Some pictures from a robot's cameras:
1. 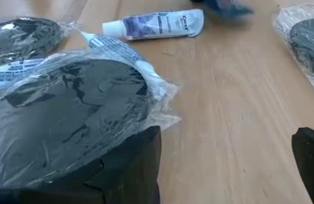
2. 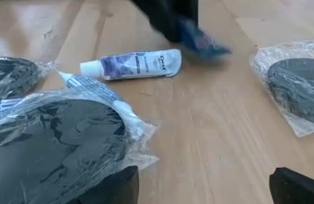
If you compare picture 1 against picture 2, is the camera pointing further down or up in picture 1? down
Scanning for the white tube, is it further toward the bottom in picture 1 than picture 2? no
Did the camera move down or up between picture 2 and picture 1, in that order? down
